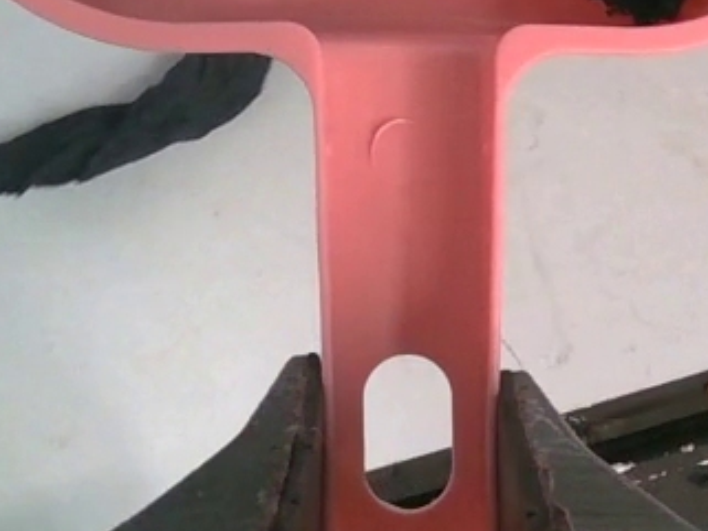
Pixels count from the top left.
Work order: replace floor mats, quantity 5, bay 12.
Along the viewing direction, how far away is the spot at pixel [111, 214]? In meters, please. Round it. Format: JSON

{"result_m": 0.38}

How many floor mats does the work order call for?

5 floor mats.

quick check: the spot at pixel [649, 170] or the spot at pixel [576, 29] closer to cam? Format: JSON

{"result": "spot at pixel [576, 29]"}

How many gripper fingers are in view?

There are two gripper fingers in view.

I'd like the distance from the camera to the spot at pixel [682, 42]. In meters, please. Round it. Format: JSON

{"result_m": 0.13}

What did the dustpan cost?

Can't tell from the photo.

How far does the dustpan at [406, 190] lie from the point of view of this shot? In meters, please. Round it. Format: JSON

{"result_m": 0.13}

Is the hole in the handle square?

No, it's a rounded oblong.

